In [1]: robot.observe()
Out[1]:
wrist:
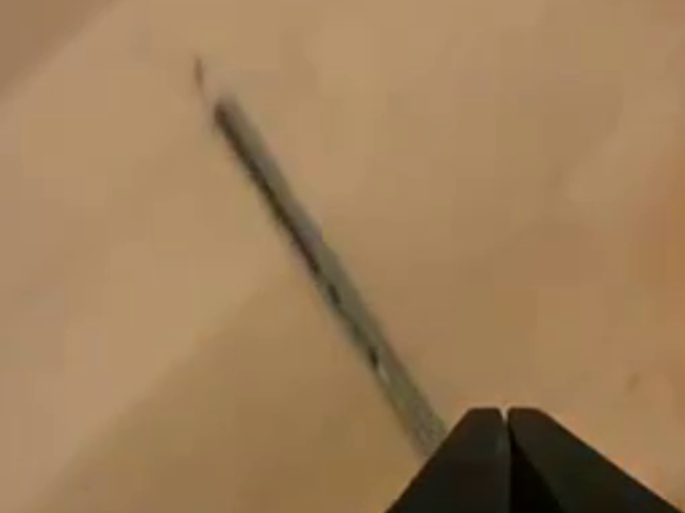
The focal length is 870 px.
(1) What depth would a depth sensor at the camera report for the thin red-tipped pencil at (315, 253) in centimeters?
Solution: about 27.5 cm
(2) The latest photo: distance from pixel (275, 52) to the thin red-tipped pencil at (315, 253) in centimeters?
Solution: about 6.5 cm
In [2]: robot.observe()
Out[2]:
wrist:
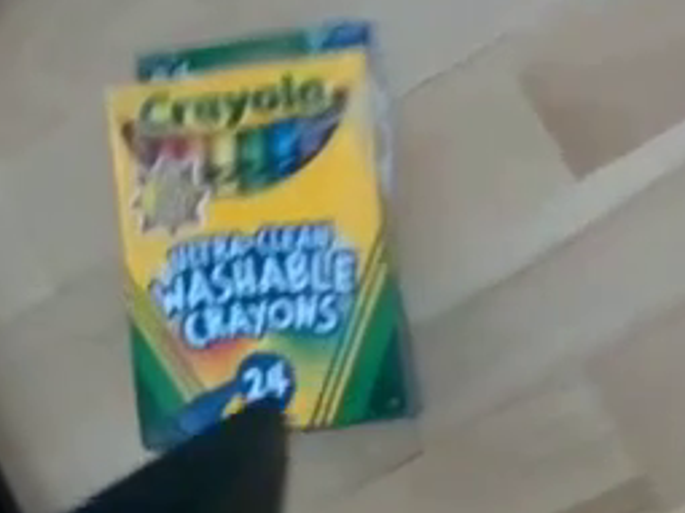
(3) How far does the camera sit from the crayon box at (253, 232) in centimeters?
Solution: about 22.8 cm
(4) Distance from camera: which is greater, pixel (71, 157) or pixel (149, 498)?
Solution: pixel (71, 157)
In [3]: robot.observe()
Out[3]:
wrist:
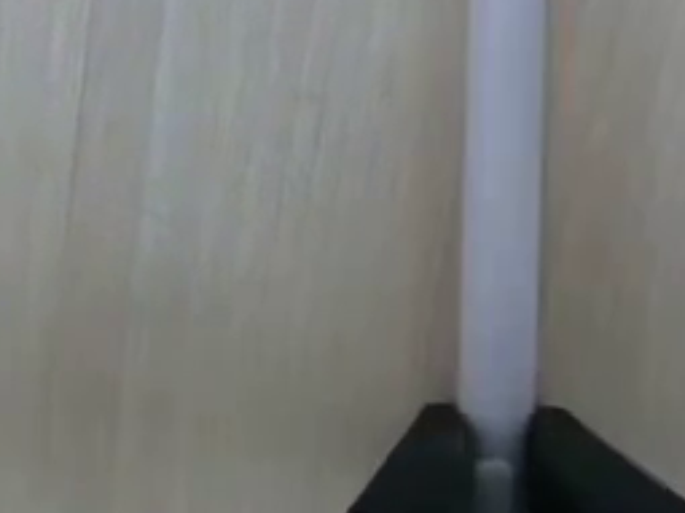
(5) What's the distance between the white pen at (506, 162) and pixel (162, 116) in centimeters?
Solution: about 4.2 cm
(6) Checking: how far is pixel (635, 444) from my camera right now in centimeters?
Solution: about 10.7 cm
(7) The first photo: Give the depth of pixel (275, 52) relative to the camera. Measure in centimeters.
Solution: about 28.1 cm
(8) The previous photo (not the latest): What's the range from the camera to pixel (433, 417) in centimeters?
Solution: about 24.6 cm
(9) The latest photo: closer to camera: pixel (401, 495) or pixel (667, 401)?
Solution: pixel (401, 495)
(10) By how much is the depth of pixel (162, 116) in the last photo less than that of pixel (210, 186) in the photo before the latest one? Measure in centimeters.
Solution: 12.2 cm
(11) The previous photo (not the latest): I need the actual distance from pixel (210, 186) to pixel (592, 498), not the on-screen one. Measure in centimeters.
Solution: about 13.5 cm
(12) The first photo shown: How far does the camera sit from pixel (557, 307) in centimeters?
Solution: about 28.1 cm
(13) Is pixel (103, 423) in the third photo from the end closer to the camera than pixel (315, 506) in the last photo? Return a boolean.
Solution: false
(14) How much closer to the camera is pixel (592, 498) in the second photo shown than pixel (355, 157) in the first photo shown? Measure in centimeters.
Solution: 4.3 cm
